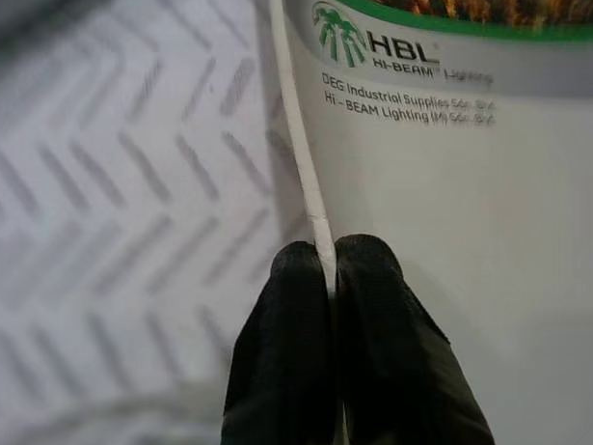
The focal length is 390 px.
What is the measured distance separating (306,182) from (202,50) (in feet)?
0.28

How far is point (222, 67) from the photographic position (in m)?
0.15

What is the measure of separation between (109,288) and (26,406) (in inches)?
1.79

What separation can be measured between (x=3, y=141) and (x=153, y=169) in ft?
0.18

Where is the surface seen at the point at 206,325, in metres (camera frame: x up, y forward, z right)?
(-0.035, 0.134, -0.031)

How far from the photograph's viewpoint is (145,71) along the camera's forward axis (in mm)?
153

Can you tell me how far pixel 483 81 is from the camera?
0.501 ft

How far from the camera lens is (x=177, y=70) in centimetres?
15.4

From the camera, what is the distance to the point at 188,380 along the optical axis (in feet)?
0.43

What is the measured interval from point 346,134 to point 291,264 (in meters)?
0.07

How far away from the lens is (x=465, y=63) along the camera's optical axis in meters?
0.15

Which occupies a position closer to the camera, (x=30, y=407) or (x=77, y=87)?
(x=30, y=407)

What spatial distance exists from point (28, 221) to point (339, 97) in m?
0.12

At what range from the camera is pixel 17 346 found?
13.1 cm

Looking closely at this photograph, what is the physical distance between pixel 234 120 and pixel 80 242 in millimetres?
71

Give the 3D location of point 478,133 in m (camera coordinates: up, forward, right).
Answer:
(0.033, 0.145, 0.068)

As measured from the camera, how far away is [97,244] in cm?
13.8

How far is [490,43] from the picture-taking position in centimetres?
15.7

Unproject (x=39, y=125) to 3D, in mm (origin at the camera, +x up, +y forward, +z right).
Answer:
(36, 146, -97)
